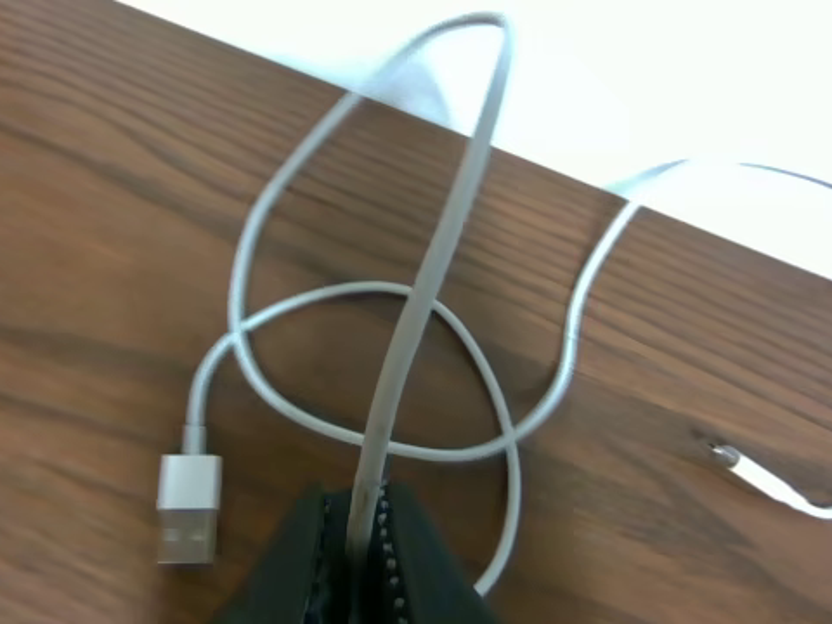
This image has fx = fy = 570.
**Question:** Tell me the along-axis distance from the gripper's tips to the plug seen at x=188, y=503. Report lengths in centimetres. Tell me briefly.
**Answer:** About 3.7 centimetres, forward only.

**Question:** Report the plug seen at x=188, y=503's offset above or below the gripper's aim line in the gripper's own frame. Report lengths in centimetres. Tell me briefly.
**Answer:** Move 3.5 centimetres down.

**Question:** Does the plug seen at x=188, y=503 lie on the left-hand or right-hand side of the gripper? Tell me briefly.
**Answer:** Pretty sure it's left.

